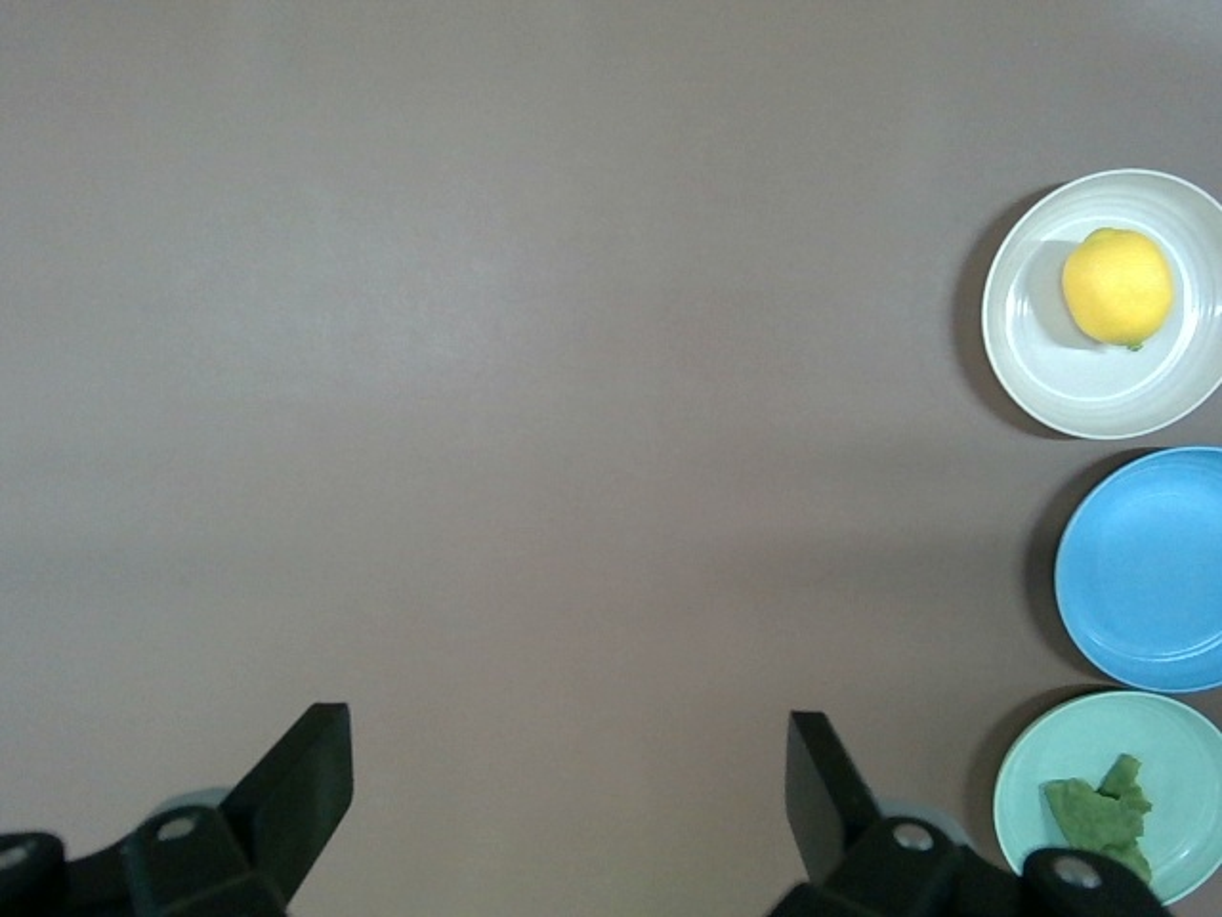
In reality, the lemon is 8.0 centimetres wide.
The range from the camera to the blue plate at pixel x=1138, y=558 is 58.9 centimetres.
